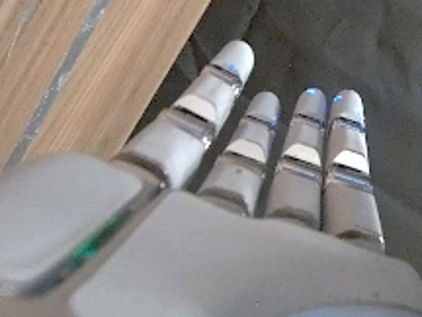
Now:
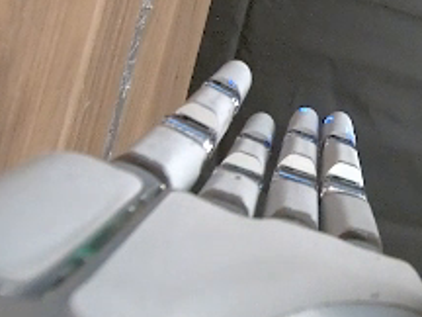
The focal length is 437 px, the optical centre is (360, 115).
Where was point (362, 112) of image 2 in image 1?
[401, 71]
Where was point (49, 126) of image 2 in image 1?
out of view
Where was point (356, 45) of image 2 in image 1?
out of view
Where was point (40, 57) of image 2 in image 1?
out of view
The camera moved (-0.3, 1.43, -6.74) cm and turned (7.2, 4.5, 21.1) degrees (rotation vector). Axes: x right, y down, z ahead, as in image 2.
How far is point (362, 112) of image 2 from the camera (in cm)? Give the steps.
In image 1: (401, 71)
Lens distortion: small
With the camera's turn undone = (401, 71) rotated by (-7.2, -4.5, -21.1) degrees = (359, 119)
Parallax in y = 119 - 112 = 7 px, too small to triangulate
Depth ≈ 63.9 cm
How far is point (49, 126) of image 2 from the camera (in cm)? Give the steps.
In image 1: out of view, so can't triangulate
Depth ≈ 24.5 cm
